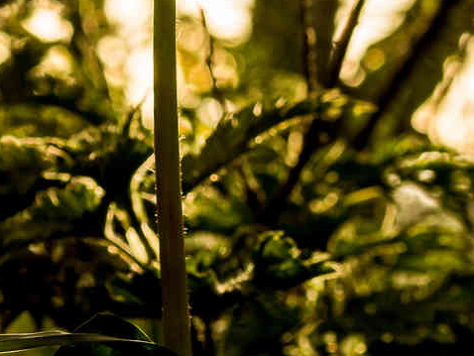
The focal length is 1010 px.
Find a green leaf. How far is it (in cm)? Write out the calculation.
Pixel: (249, 130)
Edges: (181, 168), (342, 96)
Span in pixels = sqrt((342 - 181)^2 + (168 - 96)^2) = 176 px
Physical span ≈ 3.4 cm
Distance = focal length * physical span / span in pixels = 1010 * 3.4 / 176 = 19.5 cm
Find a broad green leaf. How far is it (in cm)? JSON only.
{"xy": [19, 343], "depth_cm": 15.4}
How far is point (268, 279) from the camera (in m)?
0.185
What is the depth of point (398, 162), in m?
0.227
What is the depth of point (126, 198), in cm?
19.8
